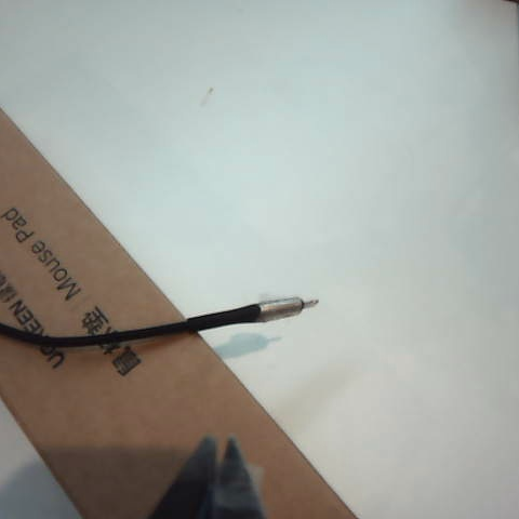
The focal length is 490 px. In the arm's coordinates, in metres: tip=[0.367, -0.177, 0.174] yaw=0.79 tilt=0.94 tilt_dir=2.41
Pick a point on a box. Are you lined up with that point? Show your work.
Box: pixel (42, 249)
Where the gripper would land if lowered vertically: (254, 471)
Offset right in the image ≈ -0.085 m
Offset up in the image ≈ 0.079 m
Image right, in the arm's axes = (cos(yaw), sin(yaw)) = (cos(0.79), sin(0.79)) = (0.704, 0.710)
Image up, in the arm's axes = (-sin(yaw), cos(yaw)) = (-0.710, 0.704)
Move = offset right × image right + offset up × image up = -0.085 × (0.704, 0.710) + 0.079 × (-0.710, 0.704) = (-0.116, -0.005) m
Goal = tip + move = (0.367, -0.177) + (-0.116, -0.005) = (0.251, -0.182) m
Distance to move = √((-0.116)² + (-0.005)²) = 0.116 m
Lined up (within 0.02 m)? 0.116 ≥ 0.02, so no
